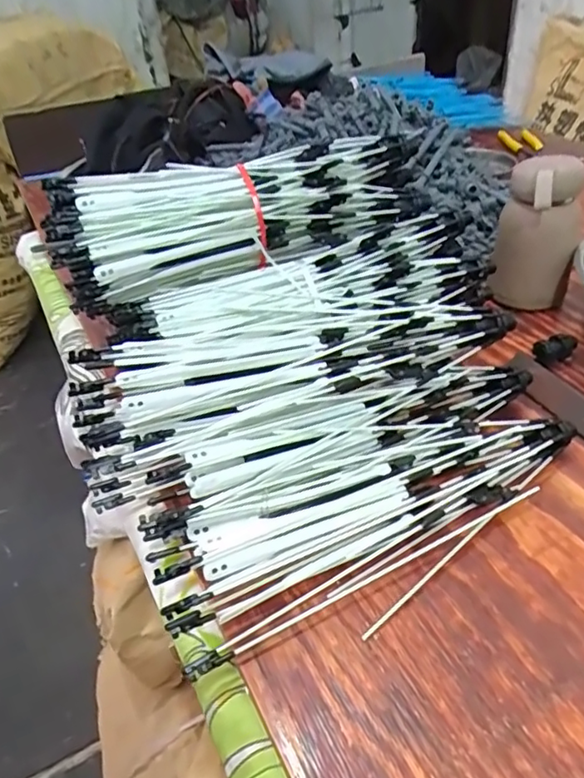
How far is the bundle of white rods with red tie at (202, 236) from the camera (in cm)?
51.1
